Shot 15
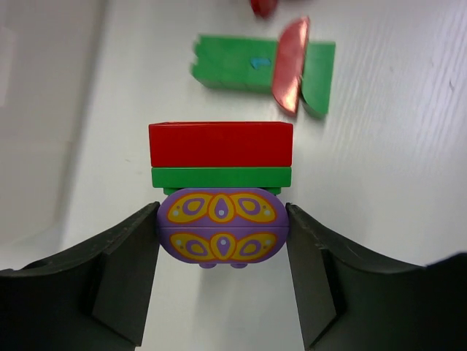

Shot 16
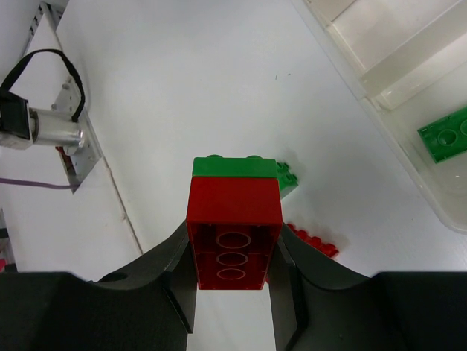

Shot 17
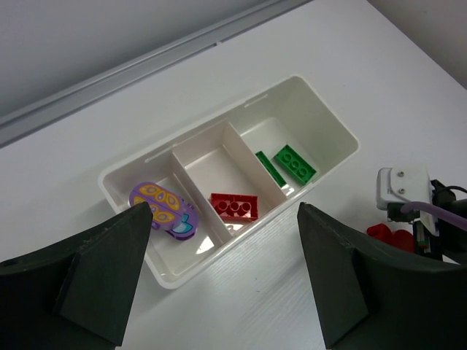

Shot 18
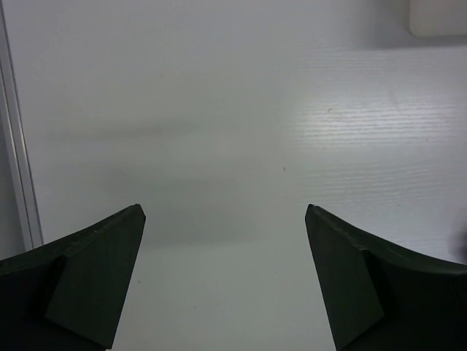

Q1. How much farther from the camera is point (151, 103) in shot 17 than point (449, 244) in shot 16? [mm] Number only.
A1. 210

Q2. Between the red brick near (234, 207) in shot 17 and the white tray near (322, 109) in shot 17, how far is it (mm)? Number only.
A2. 184

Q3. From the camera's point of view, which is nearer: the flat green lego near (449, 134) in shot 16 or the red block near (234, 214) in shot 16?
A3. red block

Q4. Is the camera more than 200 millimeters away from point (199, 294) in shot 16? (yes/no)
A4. Yes.

